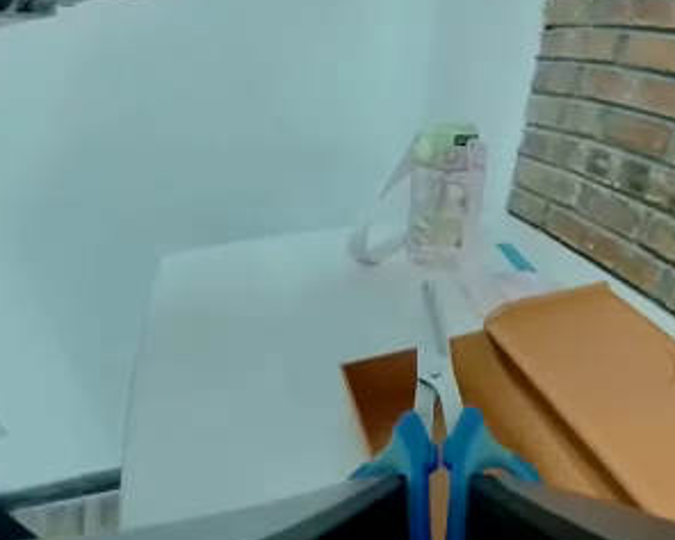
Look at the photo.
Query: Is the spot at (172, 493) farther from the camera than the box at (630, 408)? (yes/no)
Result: Yes
